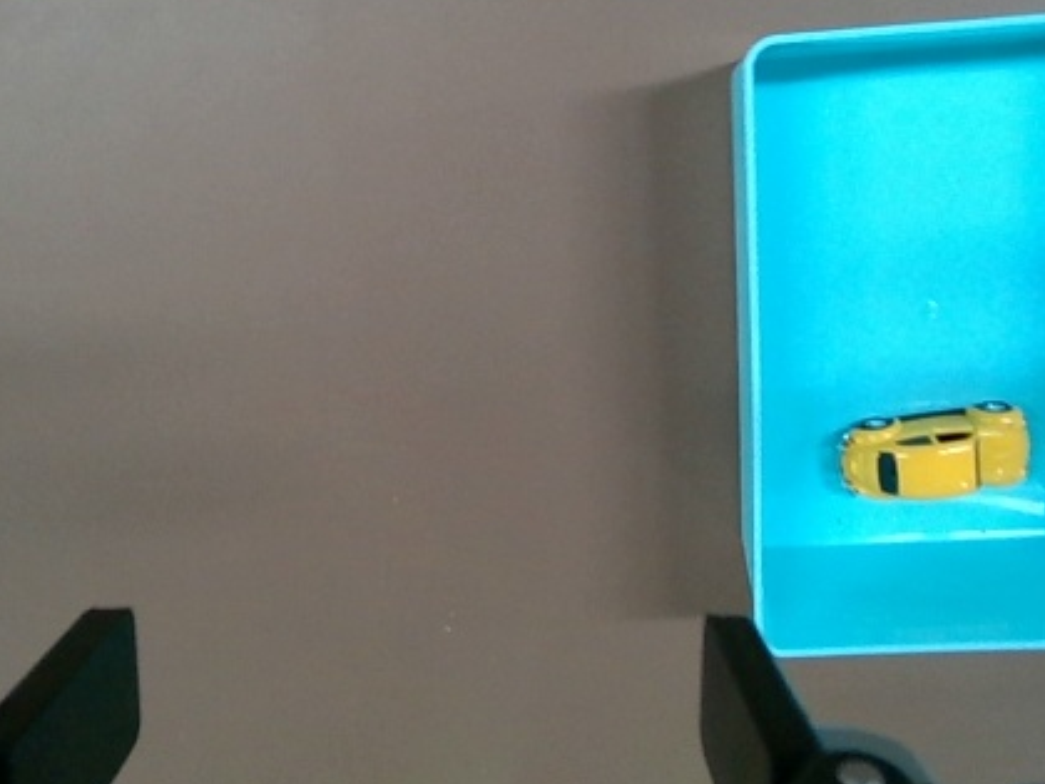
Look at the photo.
(1) Would lifting the yellow beetle car at column 944, row 454 straight up in the picture leave it on the right side of the image?
Solution: yes
(2) Measuring x from the photo's centre, increasing to the left, is the yellow beetle car at column 944, row 454's horizontal error positive or negative?
Solution: negative
(3) To tow the turquoise bin at column 1021, row 207 toward the nearer side edge of the picture, do you pull it right?
Solution: yes
